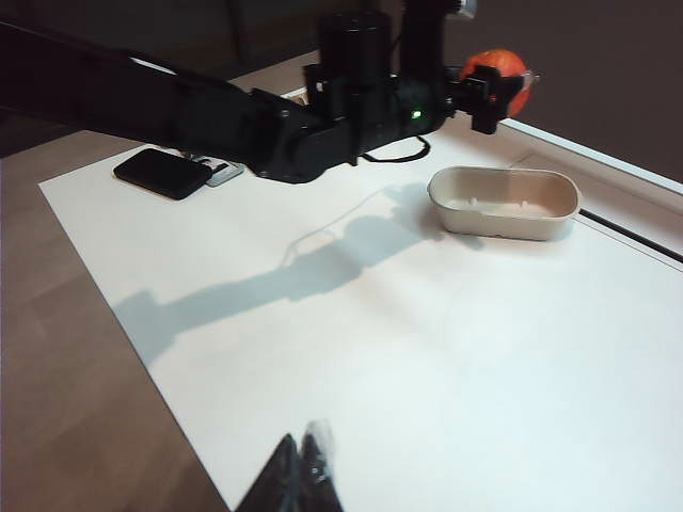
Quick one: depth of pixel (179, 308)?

That's 58.7 centimeters.

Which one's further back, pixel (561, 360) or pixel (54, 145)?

I think pixel (54, 145).

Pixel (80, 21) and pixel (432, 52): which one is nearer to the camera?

Pixel (432, 52) is closer to the camera.

